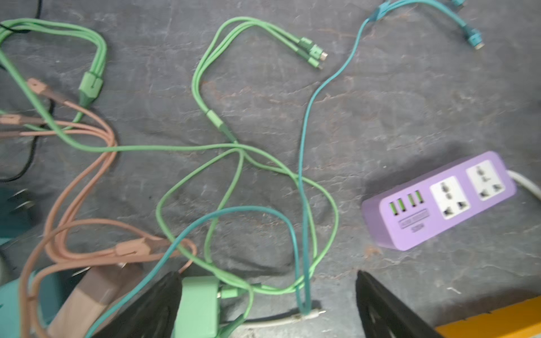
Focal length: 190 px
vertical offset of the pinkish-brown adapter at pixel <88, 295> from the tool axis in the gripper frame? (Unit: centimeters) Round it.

5 centimeters down

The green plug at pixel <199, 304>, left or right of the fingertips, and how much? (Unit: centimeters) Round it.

6 centimeters to the left

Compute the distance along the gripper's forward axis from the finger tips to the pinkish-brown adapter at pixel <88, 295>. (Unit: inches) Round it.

1 inch

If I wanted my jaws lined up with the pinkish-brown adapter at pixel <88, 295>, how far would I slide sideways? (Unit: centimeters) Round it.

13 centimeters to the left

